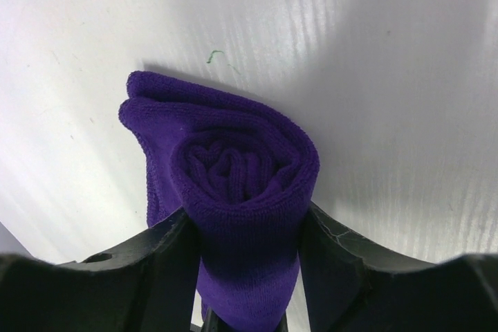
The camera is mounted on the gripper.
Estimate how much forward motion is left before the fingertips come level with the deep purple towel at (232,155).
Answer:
0.005 metres along the approach axis.
